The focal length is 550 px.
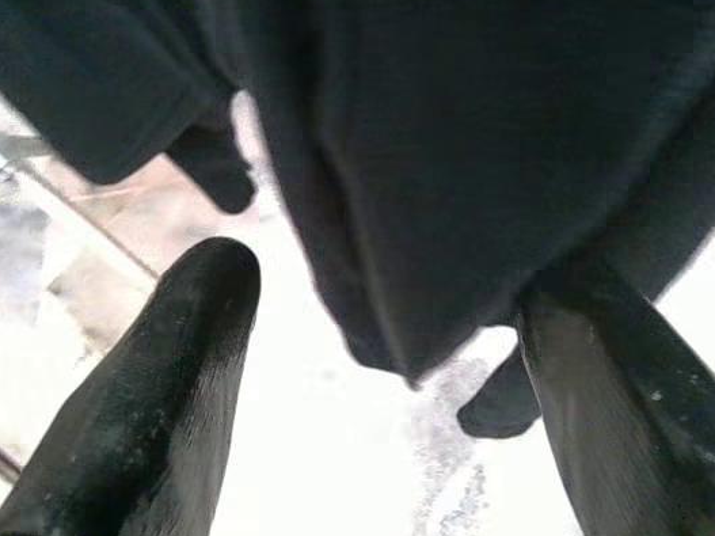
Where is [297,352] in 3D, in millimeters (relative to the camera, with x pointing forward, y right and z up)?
(747, -83, -115)

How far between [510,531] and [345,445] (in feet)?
0.705

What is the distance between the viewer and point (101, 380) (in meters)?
0.061

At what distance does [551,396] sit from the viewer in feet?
0.268

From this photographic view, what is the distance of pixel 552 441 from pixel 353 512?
2.135 ft

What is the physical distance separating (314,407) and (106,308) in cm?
37.0

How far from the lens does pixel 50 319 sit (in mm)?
851

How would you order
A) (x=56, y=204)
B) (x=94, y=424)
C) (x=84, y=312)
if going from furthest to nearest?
(x=84, y=312)
(x=56, y=204)
(x=94, y=424)

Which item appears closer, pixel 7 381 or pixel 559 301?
pixel 559 301

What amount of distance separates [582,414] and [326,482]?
0.670 metres

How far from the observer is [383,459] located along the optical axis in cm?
68.4

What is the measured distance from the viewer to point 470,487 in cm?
65.0

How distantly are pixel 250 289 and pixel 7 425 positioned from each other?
0.925 meters

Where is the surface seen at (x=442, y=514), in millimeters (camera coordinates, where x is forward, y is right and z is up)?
(648, 100, -290)

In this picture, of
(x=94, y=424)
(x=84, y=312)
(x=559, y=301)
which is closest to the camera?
(x=94, y=424)

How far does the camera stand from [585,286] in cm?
7.7

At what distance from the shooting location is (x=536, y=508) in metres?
0.627

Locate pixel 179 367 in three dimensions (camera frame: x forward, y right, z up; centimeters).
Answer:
(6.3, -2.1, -1.1)

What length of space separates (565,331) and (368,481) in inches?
25.83

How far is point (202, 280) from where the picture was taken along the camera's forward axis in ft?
0.264

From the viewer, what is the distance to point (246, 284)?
3.53 inches

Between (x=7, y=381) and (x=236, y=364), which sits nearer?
(x=236, y=364)

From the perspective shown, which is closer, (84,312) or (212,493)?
(212,493)
